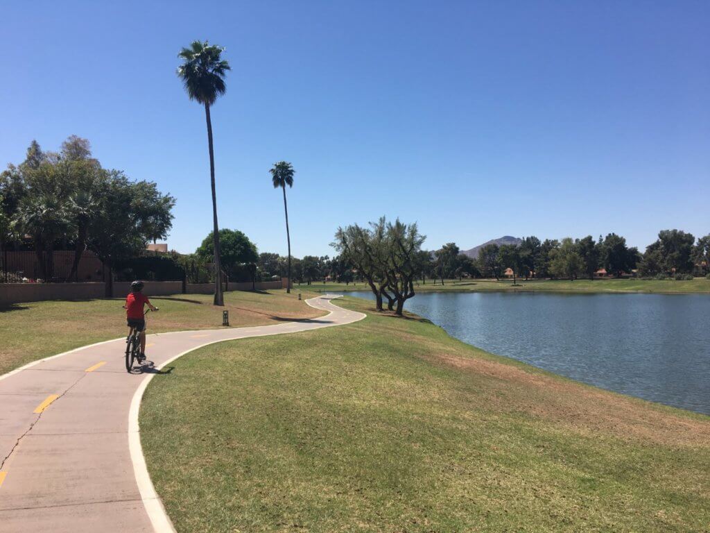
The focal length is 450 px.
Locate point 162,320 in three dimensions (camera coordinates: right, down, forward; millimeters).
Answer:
(-10723, 2995, 25031)

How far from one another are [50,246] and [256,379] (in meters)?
30.4

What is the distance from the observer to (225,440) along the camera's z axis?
7.63 metres

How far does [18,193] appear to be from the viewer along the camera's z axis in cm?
3853

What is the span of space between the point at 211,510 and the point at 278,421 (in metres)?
3.56

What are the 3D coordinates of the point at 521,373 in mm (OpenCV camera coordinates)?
(7227, 4662, 19547)

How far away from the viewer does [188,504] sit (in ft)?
17.9

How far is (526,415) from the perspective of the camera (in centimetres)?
1234

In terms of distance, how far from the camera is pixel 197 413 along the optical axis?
28.9 ft

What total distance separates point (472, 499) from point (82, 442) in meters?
6.01

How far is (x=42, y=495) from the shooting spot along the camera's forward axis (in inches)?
211

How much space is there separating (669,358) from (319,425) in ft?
81.8

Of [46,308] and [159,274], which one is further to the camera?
[159,274]

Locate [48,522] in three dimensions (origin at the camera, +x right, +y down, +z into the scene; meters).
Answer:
(-3.30, 2.75, 4.84)

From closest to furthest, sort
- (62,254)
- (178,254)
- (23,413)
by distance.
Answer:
(23,413) → (62,254) → (178,254)

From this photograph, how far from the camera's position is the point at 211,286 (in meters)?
49.9

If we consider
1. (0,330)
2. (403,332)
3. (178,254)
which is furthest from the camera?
(178,254)

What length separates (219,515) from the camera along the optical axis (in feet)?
17.3

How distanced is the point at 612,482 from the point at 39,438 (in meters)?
9.74

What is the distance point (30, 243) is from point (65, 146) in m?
30.0

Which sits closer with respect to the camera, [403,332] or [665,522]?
[665,522]

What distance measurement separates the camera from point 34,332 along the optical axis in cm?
1711

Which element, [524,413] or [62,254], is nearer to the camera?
[524,413]
